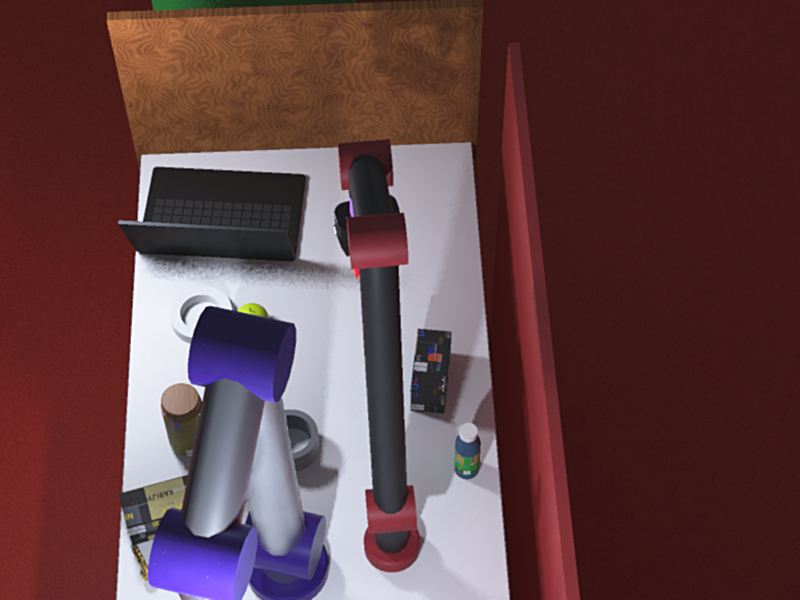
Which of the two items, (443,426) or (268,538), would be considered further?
(443,426)

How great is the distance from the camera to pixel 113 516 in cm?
368.9

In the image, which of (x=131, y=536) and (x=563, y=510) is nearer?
(x=563, y=510)

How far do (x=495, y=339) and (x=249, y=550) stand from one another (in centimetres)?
165.5

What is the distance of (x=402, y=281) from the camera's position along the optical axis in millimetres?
3173

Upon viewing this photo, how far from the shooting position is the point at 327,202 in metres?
3.279

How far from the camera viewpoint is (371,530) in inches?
107.27

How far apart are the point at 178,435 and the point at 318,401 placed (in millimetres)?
271

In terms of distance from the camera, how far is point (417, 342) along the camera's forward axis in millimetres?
3010

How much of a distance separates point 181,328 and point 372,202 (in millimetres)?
829

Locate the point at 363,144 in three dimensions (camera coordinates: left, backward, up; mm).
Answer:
(55, -2529, 232)

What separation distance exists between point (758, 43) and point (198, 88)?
6.041ft

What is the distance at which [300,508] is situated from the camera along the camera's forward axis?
8.601 ft

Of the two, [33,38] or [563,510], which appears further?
[33,38]

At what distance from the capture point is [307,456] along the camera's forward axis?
9.598 feet

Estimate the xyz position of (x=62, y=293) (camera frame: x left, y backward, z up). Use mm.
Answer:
(801, -4020, 15)

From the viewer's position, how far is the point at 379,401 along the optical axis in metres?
2.519

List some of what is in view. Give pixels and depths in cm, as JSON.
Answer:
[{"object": "laptop", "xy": [222, 208], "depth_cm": 325.8}, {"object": "jar", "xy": [181, 416], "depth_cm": 285.4}]
